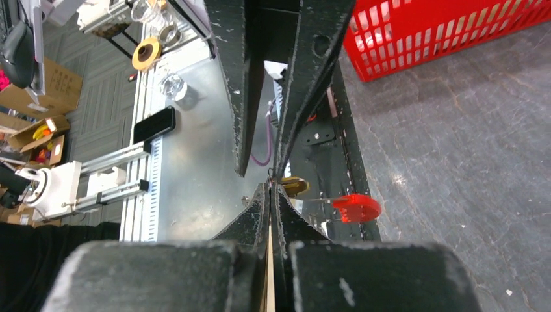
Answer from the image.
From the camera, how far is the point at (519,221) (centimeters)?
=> ~40.6 centimeters
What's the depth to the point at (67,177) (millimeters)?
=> ~795 millimeters
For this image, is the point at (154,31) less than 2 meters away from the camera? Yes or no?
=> yes
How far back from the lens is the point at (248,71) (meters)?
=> ~0.135 meters
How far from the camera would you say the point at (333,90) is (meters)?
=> ~0.605 meters
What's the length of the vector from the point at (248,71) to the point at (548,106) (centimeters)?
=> ~53.9 centimeters
